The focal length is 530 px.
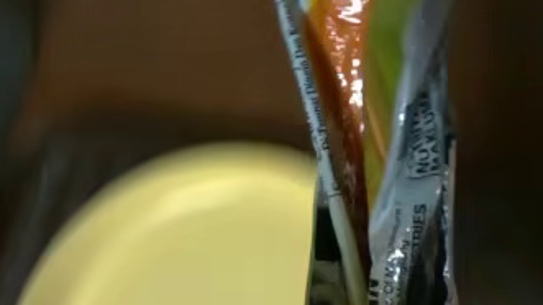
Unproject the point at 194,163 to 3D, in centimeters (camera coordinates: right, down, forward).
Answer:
(-3.7, 0.6, 27.6)

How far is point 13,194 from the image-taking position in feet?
1.011

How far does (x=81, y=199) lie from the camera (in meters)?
0.299

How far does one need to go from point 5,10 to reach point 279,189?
21.6 centimetres

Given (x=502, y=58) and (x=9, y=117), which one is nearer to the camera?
(x=502, y=58)

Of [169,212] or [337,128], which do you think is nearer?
[337,128]

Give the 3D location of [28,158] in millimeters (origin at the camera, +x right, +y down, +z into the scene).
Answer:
(-129, 4, 315)

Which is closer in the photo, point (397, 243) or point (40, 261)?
point (397, 243)

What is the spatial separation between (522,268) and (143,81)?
0.225 meters

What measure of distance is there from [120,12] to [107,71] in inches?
1.52

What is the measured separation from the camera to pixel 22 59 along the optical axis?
0.342 metres

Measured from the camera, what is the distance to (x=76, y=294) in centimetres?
26.6

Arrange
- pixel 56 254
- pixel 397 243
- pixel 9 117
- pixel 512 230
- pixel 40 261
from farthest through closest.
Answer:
pixel 9 117
pixel 40 261
pixel 56 254
pixel 512 230
pixel 397 243

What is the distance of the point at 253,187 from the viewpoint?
0.857ft

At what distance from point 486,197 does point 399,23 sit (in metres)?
0.192

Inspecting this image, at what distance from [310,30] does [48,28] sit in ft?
0.986

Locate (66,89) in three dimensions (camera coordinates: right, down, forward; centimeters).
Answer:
(-11.3, -3.5, 32.7)

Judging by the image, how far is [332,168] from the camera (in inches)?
3.23

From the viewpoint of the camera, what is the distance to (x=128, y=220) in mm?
269

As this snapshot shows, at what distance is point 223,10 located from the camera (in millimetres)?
320

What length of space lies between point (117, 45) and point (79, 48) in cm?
2.3

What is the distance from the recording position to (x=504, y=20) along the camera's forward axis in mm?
275

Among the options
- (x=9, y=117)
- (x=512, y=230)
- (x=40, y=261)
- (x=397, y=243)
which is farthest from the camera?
(x=9, y=117)
